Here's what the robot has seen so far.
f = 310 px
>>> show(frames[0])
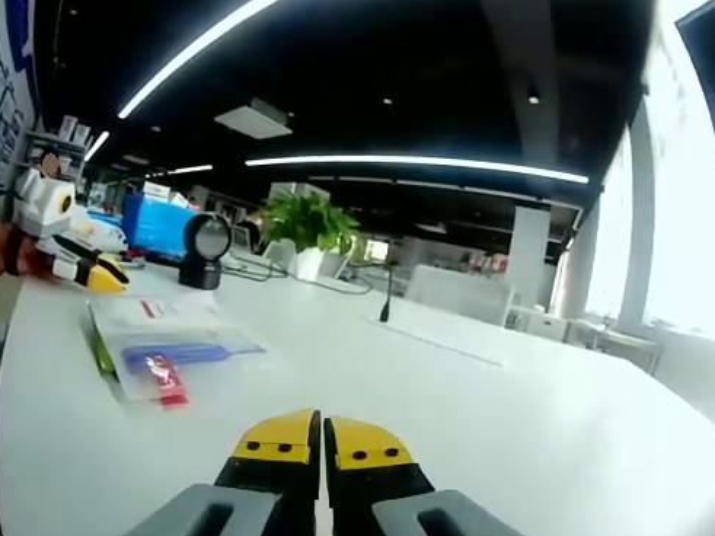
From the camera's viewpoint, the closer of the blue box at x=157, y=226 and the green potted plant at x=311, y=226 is the blue box.
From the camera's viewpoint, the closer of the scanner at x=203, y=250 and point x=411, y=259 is the scanner at x=203, y=250.
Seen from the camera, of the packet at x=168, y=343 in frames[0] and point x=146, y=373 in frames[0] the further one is the packet at x=168, y=343 in frames[0].
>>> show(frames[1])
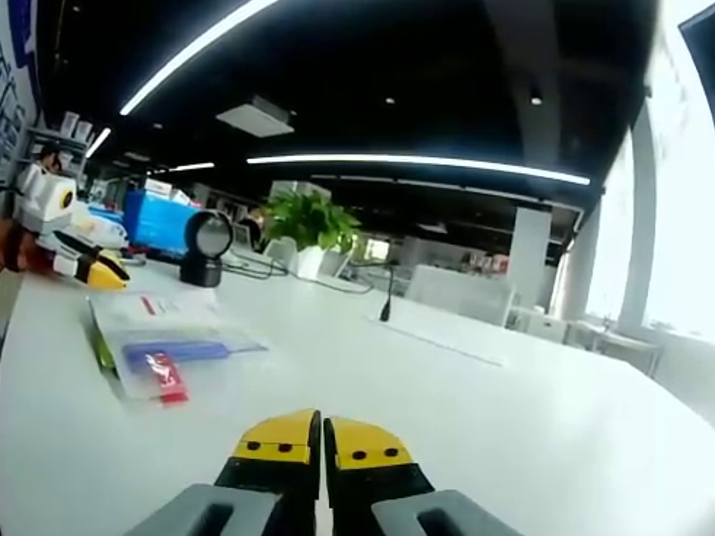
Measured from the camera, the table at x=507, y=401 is 291 millimetres away.
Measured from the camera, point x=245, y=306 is 456 millimetres away.
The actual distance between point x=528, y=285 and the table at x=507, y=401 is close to 5032 millimetres.
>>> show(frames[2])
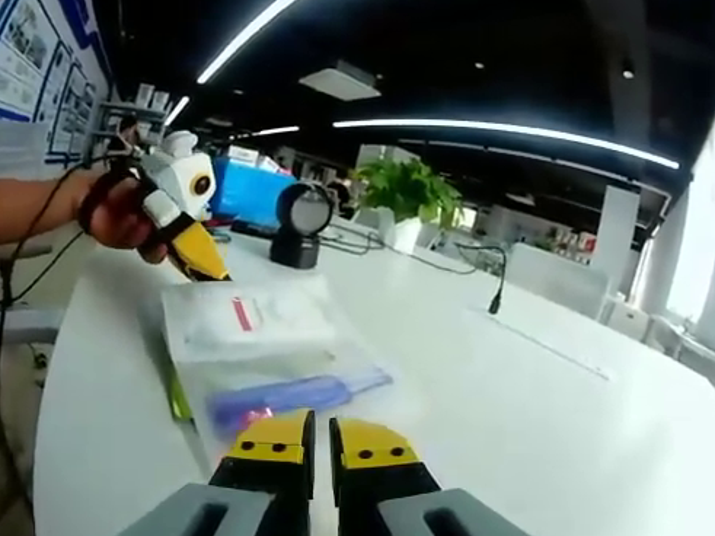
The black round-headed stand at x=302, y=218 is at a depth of 478 millimetres.
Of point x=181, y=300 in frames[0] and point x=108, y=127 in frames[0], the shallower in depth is point x=181, y=300 in frames[0].
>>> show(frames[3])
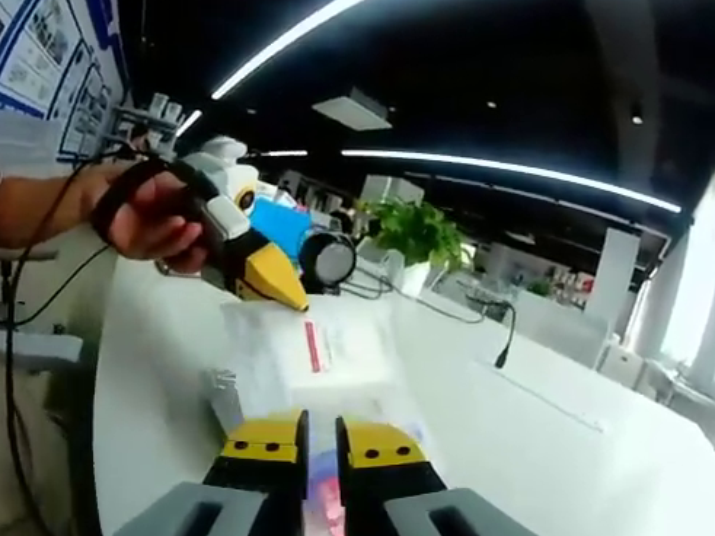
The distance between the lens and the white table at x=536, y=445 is 269 millimetres.
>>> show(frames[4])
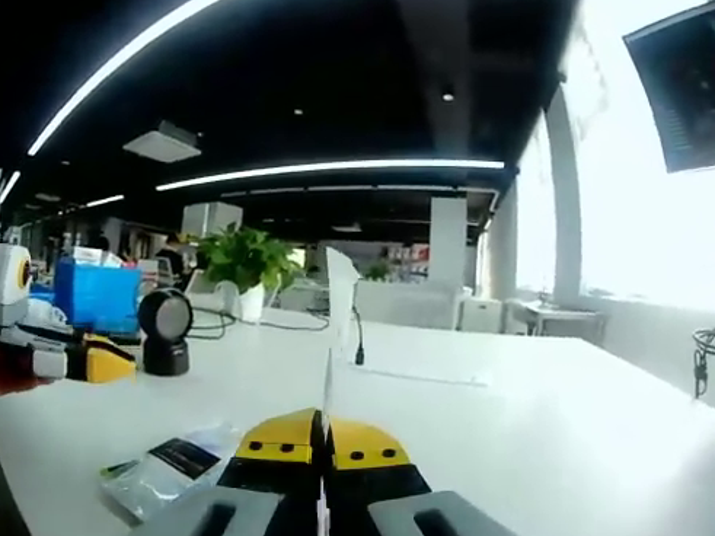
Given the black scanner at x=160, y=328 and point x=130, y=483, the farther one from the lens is the black scanner at x=160, y=328.
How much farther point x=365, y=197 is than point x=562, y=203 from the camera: 2989 millimetres.
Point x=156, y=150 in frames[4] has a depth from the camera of 3435 millimetres.
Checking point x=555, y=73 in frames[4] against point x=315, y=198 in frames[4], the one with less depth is point x=555, y=73 in frames[4].
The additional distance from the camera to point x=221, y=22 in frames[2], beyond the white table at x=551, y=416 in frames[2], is 2390 millimetres.
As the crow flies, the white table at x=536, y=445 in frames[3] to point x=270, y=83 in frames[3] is 5044 millimetres.
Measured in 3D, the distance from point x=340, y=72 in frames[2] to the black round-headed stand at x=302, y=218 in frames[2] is 3771 millimetres.
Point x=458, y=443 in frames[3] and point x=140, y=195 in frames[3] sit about 360 millimetres from each other.
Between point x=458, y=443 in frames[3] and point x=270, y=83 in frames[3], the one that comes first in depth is point x=458, y=443 in frames[3].
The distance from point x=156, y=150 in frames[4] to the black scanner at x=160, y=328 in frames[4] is 4306 millimetres.
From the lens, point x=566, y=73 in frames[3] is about 1734 millimetres away.
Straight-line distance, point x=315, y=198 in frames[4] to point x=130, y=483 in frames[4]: 5296 millimetres.
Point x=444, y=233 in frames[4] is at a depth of 5098 millimetres.
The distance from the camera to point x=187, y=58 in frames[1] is 2387 millimetres.
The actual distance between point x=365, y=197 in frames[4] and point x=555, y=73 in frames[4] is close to 3669 millimetres.
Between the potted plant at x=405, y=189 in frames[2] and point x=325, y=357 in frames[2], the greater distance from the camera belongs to the potted plant at x=405, y=189 in frames[2].
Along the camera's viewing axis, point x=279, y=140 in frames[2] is 5408 millimetres out.
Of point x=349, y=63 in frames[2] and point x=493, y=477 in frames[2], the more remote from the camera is point x=349, y=63 in frames[2].
